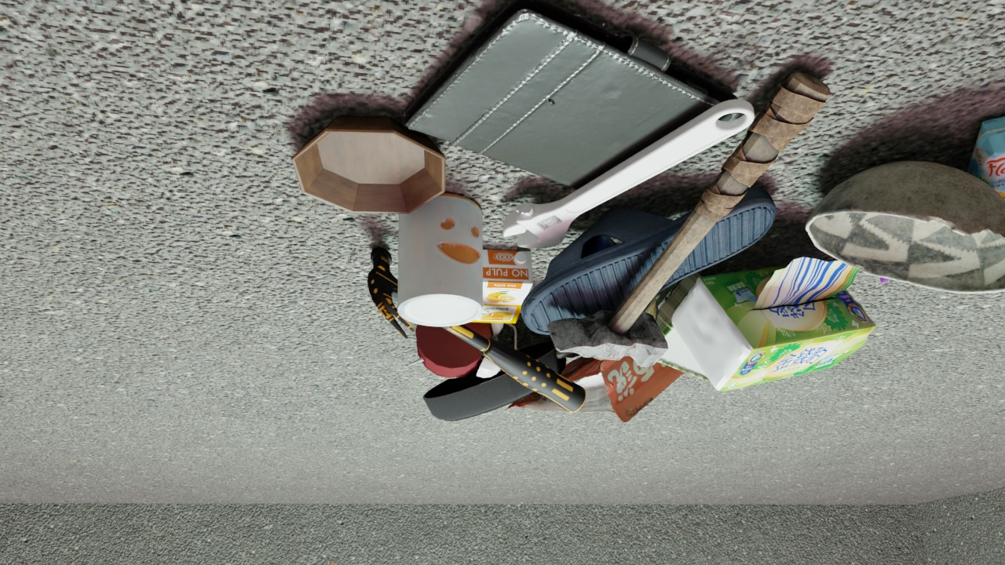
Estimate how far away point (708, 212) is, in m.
0.598
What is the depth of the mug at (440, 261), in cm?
68.9
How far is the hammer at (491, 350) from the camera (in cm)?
80.2
